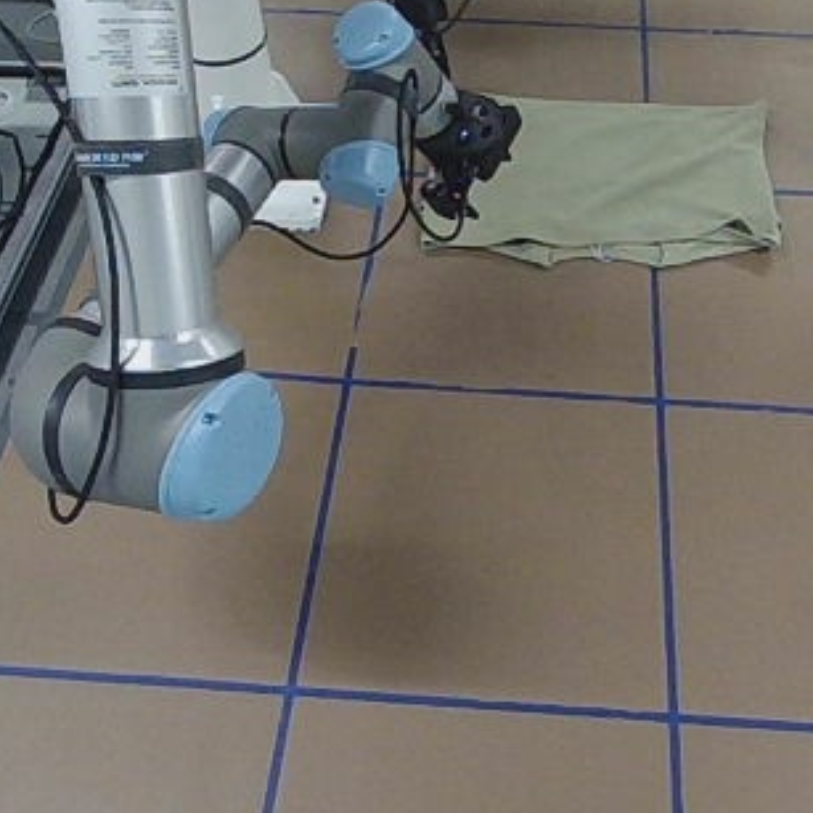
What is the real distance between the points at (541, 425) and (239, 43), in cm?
62.5
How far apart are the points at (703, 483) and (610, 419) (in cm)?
13.9
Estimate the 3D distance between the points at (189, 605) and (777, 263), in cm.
90.3
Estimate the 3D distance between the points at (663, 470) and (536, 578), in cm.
21.4
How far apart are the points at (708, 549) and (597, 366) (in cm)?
28.5
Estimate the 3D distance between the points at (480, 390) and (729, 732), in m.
0.50
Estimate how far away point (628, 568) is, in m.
1.10
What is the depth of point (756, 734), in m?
0.99
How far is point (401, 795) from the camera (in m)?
0.96
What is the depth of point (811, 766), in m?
0.98
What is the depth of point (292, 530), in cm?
112.7
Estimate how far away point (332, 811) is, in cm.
95.4
